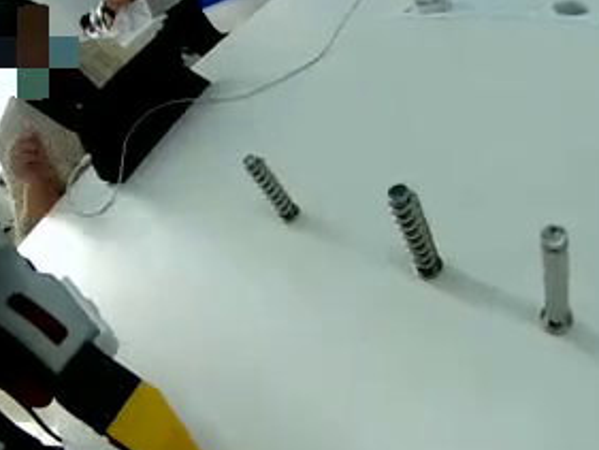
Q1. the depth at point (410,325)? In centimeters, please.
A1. 22.5

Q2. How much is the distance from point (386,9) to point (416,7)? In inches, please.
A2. 2.1

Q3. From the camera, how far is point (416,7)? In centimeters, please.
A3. 50.7

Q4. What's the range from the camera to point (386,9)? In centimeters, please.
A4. 54.8

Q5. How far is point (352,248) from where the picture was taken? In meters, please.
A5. 0.285

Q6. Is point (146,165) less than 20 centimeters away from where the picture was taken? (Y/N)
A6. N

